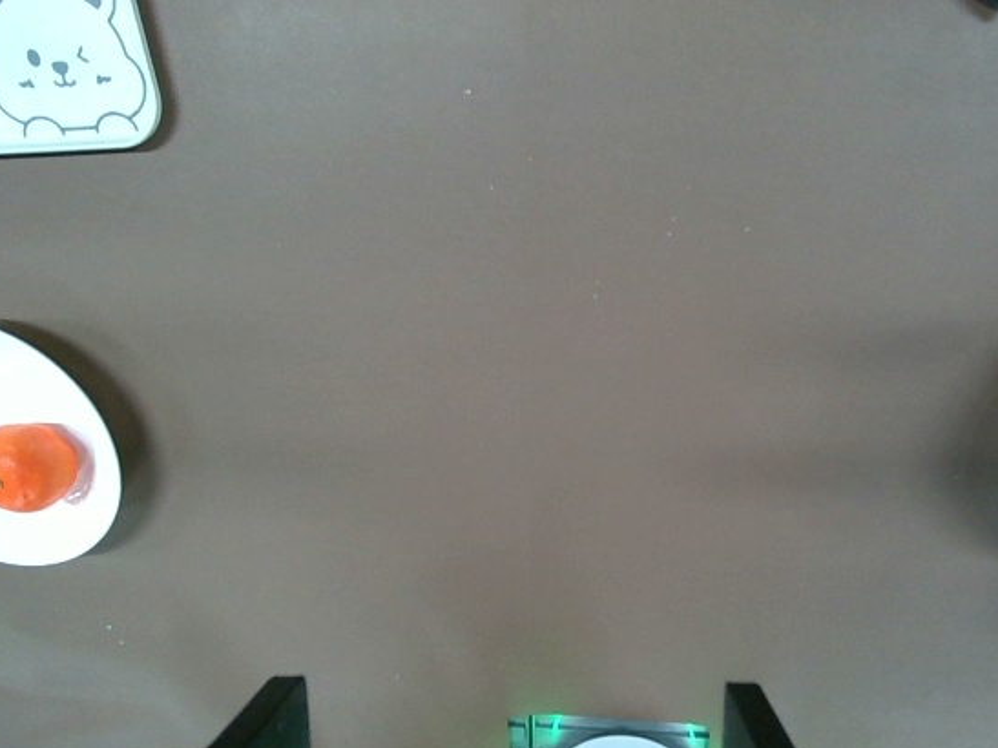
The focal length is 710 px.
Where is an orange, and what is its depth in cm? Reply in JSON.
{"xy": [30, 464], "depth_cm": 56.3}
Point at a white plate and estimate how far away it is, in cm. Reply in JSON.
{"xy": [26, 387], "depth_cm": 57.6}
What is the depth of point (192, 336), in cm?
56.1
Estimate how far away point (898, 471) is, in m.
0.553
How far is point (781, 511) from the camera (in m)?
0.575
